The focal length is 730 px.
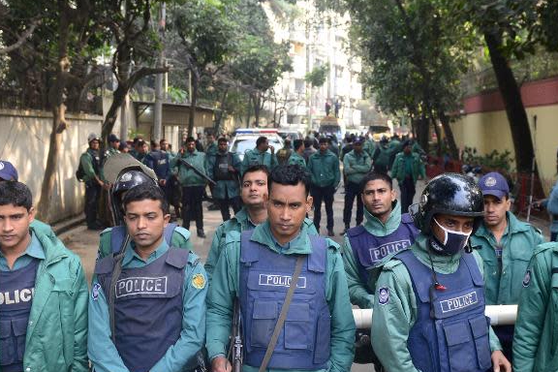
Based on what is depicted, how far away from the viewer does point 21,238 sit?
329 cm

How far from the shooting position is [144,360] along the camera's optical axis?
127 inches

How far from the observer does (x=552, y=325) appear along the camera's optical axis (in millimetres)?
3171

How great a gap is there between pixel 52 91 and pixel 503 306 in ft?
33.9

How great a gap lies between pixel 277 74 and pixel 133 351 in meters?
37.4

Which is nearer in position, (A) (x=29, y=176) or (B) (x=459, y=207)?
(B) (x=459, y=207)

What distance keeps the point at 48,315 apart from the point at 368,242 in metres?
1.96

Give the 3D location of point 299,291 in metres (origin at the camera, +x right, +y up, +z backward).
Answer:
(0.09, -0.46, -3.18)

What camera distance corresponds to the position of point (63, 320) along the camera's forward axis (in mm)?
3244

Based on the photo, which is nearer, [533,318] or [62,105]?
[533,318]

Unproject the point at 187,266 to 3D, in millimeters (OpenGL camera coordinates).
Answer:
(-419, -370, -3347)

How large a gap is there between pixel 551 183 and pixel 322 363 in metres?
15.2

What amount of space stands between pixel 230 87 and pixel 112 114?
1093 inches

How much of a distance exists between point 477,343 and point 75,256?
6.07ft

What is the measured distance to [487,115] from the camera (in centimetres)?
2477

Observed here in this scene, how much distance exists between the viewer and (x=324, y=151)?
1265cm

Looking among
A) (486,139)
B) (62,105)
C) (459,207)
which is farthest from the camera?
(486,139)

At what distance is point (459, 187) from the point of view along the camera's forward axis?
303 centimetres

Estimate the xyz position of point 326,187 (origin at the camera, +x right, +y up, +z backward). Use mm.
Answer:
(832, -25, -12638)

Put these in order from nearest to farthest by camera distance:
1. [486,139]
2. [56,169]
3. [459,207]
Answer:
[459,207] → [56,169] → [486,139]

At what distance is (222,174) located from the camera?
12.0m

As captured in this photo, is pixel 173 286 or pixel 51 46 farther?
pixel 51 46

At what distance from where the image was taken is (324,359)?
321 centimetres
